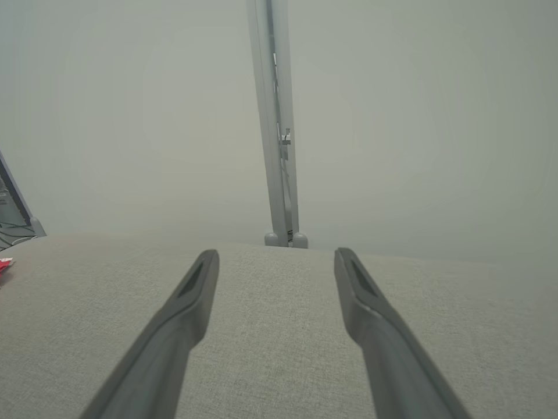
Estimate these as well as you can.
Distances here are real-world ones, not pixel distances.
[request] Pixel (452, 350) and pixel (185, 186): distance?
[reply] 27.3 inches
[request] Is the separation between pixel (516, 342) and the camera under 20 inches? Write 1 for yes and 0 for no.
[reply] 1
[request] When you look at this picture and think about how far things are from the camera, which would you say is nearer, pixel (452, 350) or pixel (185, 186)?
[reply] Pixel (452, 350)
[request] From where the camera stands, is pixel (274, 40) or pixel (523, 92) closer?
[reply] Pixel (523, 92)
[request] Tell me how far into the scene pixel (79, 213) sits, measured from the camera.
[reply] 37.5 inches
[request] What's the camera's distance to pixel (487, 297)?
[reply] 12.2 inches
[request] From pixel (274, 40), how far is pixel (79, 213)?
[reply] 32.9 inches
